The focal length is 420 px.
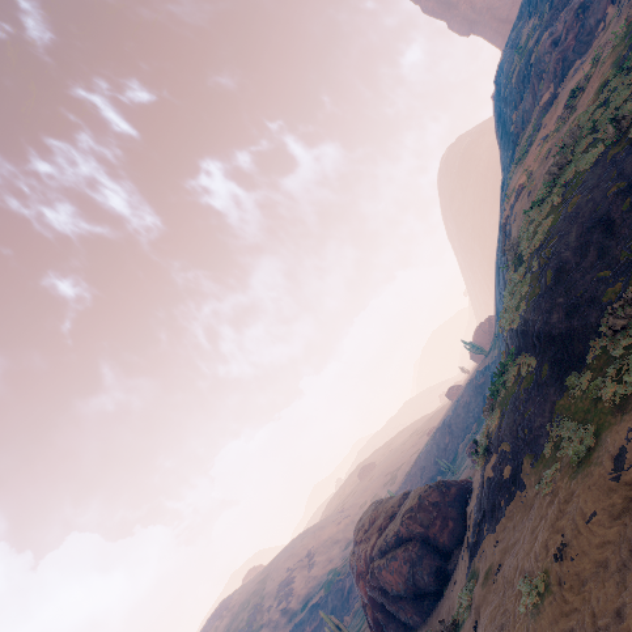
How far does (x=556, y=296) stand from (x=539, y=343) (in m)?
1.78

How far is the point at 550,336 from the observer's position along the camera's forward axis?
1393cm

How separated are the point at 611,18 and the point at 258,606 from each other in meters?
88.0

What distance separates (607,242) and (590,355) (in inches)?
150

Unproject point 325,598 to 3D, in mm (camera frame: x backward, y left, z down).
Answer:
(-59566, -1688, 38379)

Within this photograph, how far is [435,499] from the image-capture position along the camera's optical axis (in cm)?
1978

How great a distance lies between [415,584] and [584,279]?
1537cm

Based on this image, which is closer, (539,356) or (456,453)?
(539,356)

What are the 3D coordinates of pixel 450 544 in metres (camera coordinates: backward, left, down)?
(-18.64, -6.05, 10.01)

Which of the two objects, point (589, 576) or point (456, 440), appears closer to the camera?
point (589, 576)

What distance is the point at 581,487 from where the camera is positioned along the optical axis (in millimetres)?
9449

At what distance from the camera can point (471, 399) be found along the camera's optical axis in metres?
60.1

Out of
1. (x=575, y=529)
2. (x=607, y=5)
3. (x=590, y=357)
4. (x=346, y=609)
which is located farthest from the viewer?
(x=346, y=609)

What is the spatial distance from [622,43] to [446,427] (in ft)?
177

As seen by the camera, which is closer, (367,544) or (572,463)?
(572,463)

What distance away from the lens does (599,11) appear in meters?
28.3

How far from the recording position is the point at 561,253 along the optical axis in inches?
567

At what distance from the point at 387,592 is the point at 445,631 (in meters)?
7.20

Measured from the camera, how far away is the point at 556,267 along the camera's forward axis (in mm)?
14407

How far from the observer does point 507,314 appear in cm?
1790

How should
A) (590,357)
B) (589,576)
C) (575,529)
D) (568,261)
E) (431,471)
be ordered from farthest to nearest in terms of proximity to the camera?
(431,471)
(568,261)
(590,357)
(575,529)
(589,576)

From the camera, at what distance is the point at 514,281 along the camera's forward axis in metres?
17.9

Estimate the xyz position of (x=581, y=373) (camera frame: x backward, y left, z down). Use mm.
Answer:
(-12194, -8075, 1711)
